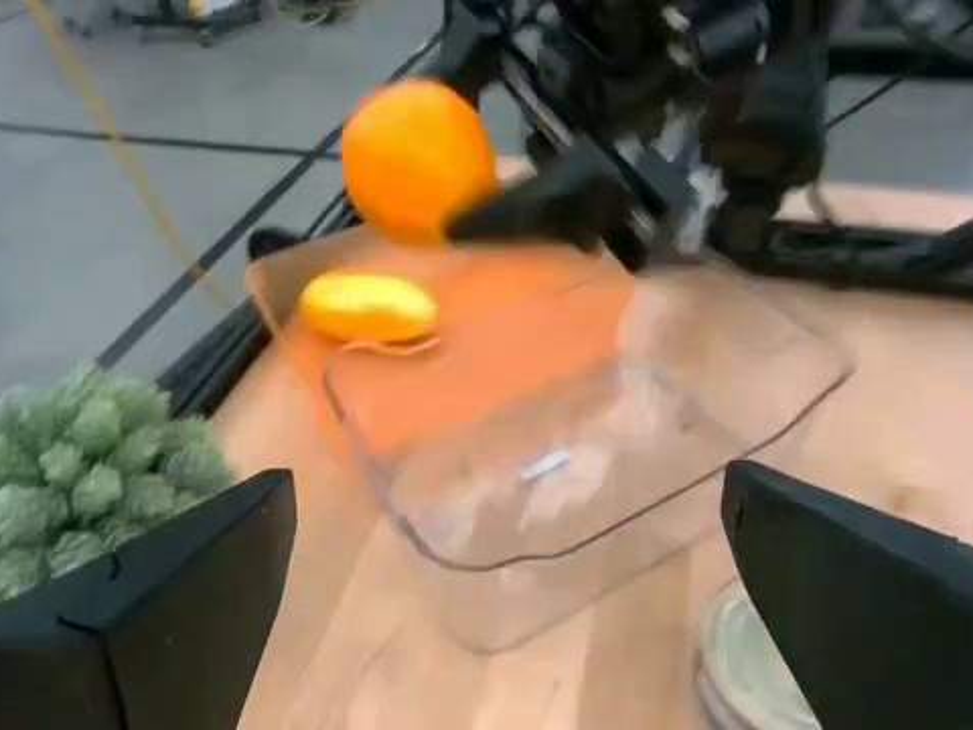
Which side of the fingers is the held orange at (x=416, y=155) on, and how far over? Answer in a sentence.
For the fingers to line up with the held orange at (x=416, y=155), the hand should shift 2.3 centimetres to the left.
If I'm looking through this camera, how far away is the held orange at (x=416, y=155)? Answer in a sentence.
The held orange at (x=416, y=155) sits 27.6 centimetres from the camera.
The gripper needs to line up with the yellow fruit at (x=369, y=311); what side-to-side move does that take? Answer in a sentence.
The off-center distance of the yellow fruit at (x=369, y=311) from the gripper centerline is 6.6 centimetres to the left.
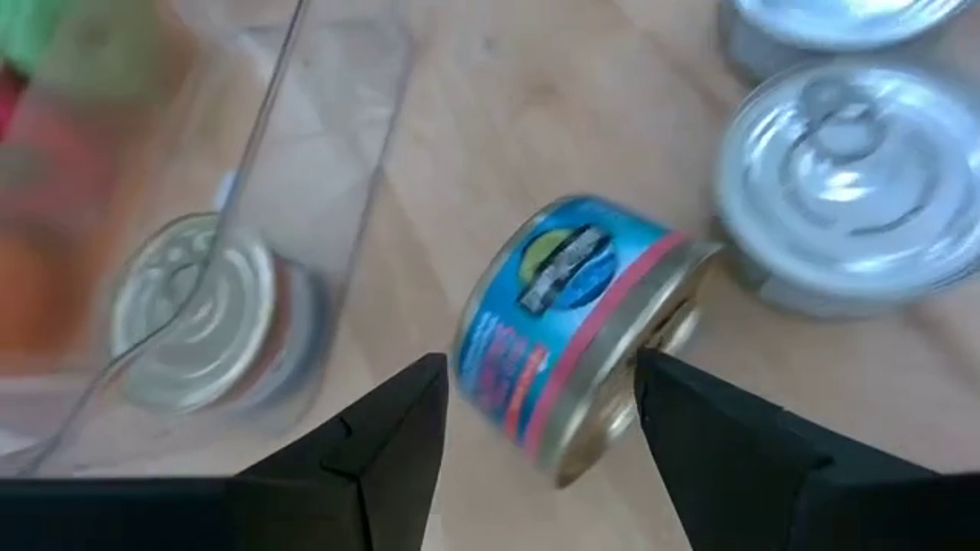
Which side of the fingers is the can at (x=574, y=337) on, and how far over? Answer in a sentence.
For the fingers to line up with the can at (x=574, y=337), the hand should shift 0.9 centimetres to the right.
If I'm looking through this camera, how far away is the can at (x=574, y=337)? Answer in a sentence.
The can at (x=574, y=337) sits 11.6 centimetres from the camera.
